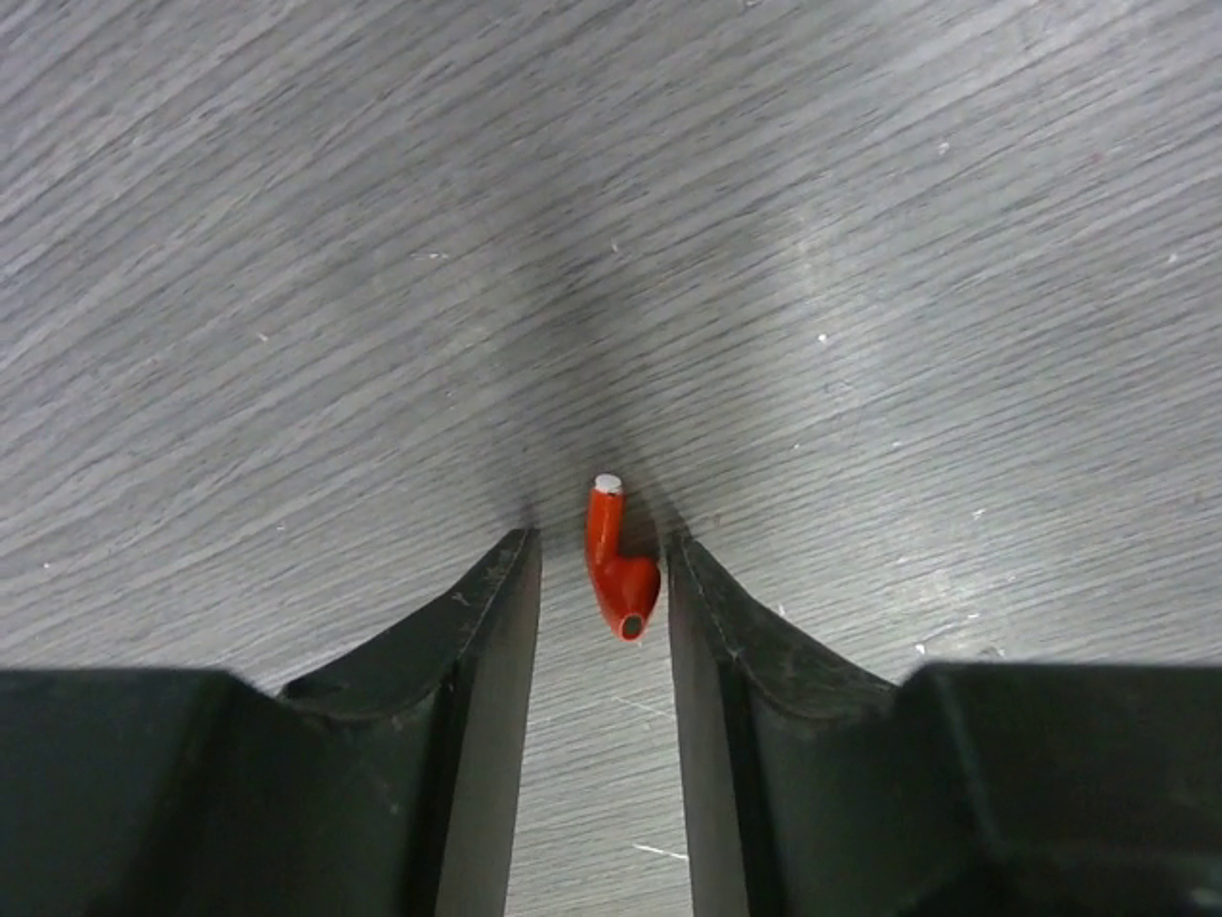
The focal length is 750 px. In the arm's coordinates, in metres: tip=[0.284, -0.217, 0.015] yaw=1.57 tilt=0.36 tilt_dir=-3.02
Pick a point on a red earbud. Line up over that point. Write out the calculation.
Red earbud: at (625, 581)
Going straight down, the gripper lands at: (599, 546)
Error right in the picture ≈ 0.005 m
Error up in the picture ≈ -0.003 m
Picture right, in the arm's axes = (cos(yaw), sin(yaw)) = (cos(1.57), sin(1.57)) = (0.001, 1.000)
Picture up, in the arm's axes = (-sin(yaw), cos(yaw)) = (-1.000, 0.001)
Move = error right × picture right + error up × picture up = 0.005 × (0.001, 1.000) + (-0.003) × (-1.000, 0.001) = (0.003, 0.005) m
New position = tip + move = (0.284, -0.217) + (0.003, 0.005) = (0.287, -0.212) m
Distance to move = √(0.003² + 0.005²) = 0.006 m
Already lined up (within 0.02 m)? 0.006 < 0.02, so yes
